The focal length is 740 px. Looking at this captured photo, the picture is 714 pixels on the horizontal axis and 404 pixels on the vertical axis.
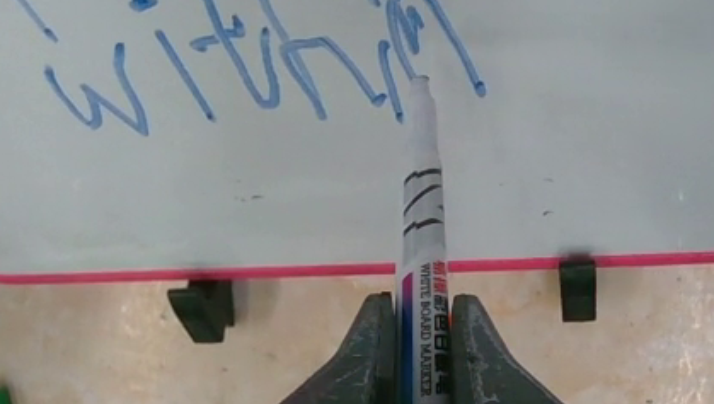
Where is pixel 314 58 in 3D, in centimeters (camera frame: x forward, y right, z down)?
(20.9, -1.1, -4.0)

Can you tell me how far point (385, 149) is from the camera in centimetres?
23.2

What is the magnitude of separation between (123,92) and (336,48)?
7.0 centimetres

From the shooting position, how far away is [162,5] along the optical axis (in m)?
0.204

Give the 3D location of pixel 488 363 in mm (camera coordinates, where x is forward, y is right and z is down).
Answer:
(103, 19, 23)

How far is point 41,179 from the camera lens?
273mm

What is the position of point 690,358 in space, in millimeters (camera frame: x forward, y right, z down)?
(281, 134, 63)

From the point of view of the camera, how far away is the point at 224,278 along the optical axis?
1.016 ft

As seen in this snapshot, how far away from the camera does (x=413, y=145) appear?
172 mm

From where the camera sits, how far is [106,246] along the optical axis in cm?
29.7

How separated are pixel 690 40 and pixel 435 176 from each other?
0.081 metres

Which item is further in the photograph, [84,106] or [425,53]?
[84,106]

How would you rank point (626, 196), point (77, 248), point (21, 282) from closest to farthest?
point (626, 196) < point (77, 248) < point (21, 282)

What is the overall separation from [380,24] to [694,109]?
91 mm

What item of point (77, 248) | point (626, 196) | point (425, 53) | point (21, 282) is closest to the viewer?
point (425, 53)

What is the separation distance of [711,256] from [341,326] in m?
0.153

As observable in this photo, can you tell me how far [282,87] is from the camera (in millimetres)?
220

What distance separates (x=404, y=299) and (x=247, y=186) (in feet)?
0.445

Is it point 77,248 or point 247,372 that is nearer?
point 77,248

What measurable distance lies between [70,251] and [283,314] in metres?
0.087

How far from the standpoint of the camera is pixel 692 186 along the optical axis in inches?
8.68

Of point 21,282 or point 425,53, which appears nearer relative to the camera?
point 425,53

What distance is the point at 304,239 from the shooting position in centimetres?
27.6
